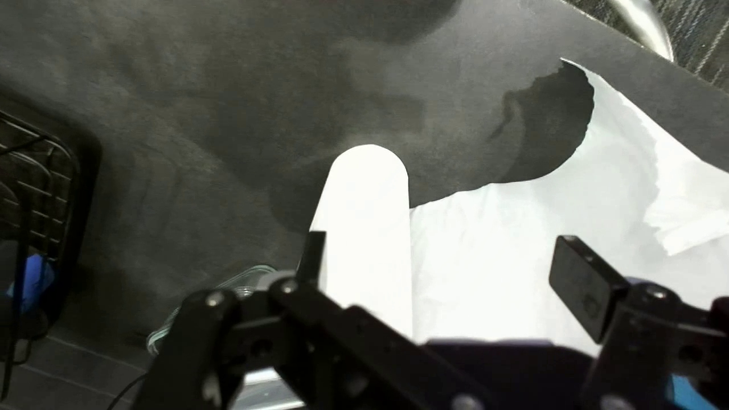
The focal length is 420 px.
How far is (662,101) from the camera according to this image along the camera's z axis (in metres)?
0.343

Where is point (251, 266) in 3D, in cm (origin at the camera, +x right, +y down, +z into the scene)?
(-12.4, 6.7, 45.7)

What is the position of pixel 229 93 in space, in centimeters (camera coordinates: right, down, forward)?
(-11.8, -9.8, 36.6)

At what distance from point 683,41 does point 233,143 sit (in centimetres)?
129.4

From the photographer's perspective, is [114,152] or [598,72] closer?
[598,72]

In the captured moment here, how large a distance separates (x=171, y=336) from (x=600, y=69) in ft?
1.186

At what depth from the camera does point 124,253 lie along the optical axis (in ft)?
1.513

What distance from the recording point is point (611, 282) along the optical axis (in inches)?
4.95

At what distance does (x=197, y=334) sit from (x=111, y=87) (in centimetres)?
36.2

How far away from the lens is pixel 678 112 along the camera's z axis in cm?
34.7

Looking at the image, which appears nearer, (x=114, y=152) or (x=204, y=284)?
(x=114, y=152)

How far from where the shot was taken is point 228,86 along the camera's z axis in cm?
36.4

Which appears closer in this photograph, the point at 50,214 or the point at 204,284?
the point at 50,214

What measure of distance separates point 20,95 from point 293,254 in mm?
291

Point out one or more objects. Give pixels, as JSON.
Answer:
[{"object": "loose sheet", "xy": [507, 257]}]

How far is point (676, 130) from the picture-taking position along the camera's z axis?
0.355 meters

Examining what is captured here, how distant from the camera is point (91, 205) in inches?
17.14

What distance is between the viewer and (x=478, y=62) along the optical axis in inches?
13.32
